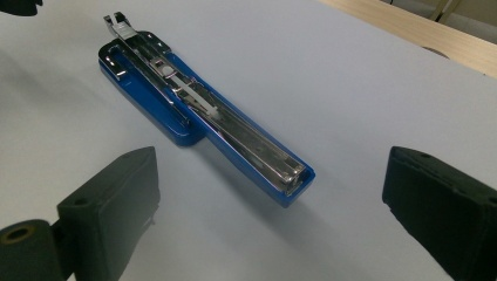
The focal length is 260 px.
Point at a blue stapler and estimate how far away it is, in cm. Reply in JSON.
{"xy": [193, 114], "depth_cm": 16.3}
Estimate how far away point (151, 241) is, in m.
0.149
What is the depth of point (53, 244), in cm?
5.3
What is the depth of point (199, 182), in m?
0.171
